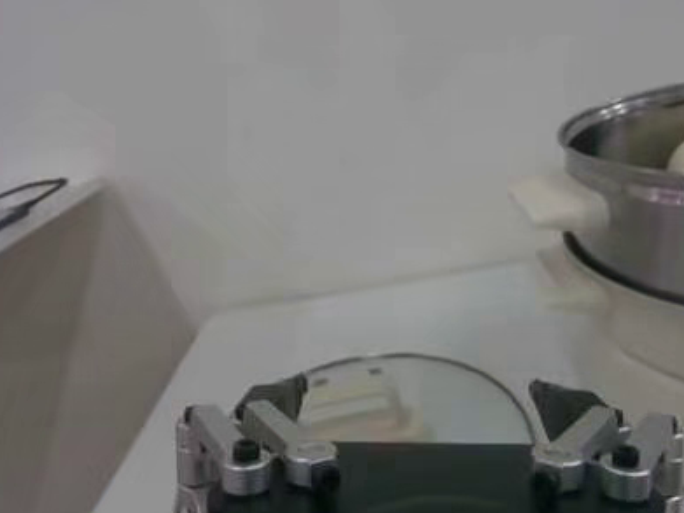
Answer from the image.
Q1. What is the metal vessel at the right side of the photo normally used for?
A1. It is used for cooking or steaming food.

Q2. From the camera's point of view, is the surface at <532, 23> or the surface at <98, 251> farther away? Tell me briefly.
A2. the surface at <98, 251>

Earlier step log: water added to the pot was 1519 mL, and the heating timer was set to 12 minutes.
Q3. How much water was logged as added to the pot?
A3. 1519 mL

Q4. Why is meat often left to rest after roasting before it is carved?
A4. Resting helps the meat keep its juices when it is cut.

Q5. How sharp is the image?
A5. Somewhat soft and blurry

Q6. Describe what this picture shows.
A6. A robot gripper is over a white surface with a clear round lid lying on it, and a metal pot with pale handles stands at the right.

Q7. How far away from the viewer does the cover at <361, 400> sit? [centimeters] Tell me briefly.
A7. Somewhere near 44 centimetres.

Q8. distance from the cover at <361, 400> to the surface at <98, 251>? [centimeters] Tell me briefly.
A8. Roughly 46 centimetres in a straight line.

